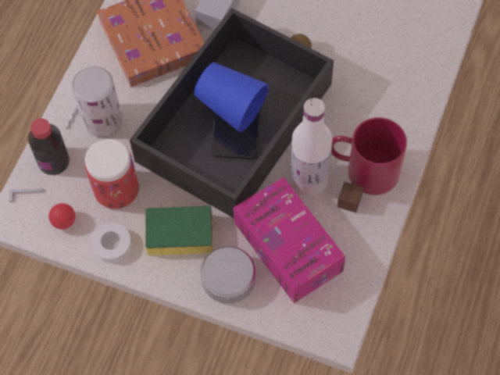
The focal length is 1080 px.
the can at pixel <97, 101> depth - 1.69 m
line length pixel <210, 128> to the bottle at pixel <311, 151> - 0.25 m
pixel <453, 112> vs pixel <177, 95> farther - Pixel <453, 112>
